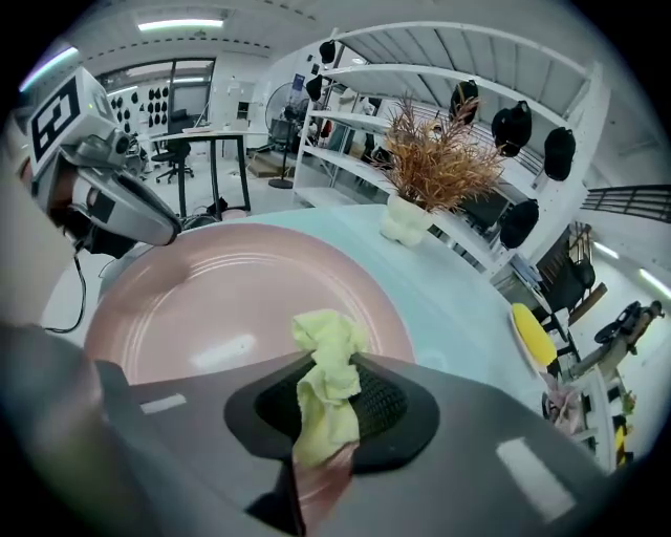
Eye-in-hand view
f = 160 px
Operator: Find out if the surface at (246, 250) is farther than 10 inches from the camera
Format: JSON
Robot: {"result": false}
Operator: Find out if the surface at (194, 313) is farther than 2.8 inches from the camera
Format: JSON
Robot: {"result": true}
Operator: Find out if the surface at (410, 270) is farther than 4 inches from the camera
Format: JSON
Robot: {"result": true}
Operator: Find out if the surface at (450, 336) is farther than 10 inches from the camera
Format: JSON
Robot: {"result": false}
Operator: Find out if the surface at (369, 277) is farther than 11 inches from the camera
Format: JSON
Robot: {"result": false}
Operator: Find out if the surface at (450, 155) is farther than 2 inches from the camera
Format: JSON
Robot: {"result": true}
